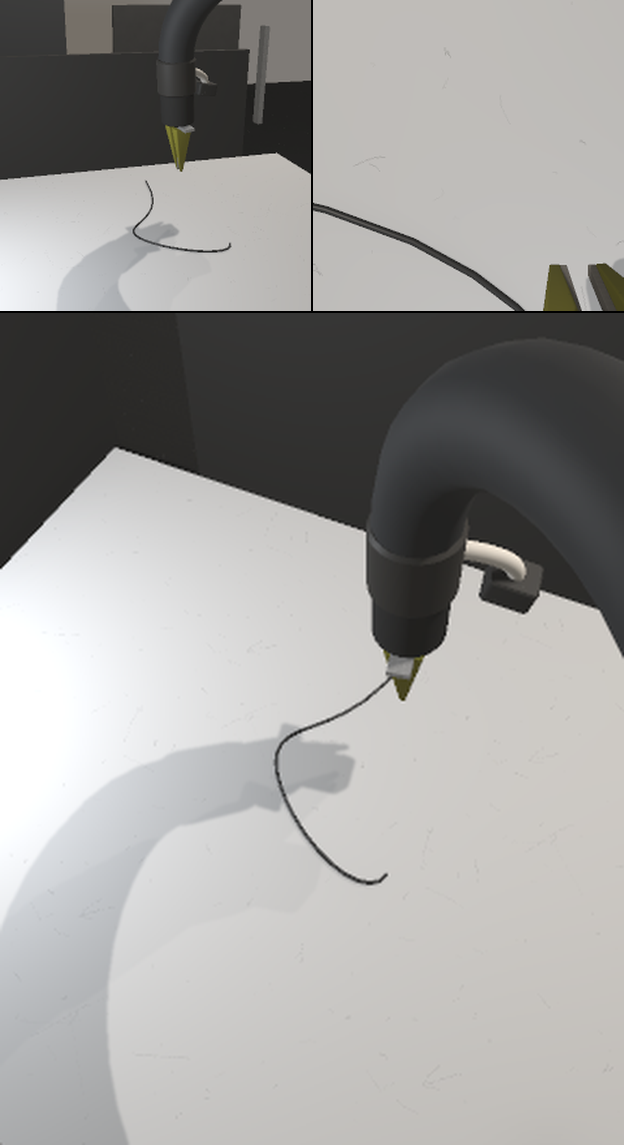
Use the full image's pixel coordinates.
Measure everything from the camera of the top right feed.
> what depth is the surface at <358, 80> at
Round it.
24 cm.
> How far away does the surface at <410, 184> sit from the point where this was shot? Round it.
25 cm.
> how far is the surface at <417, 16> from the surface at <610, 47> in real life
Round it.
10 cm.
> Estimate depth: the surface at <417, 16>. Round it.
23 cm.
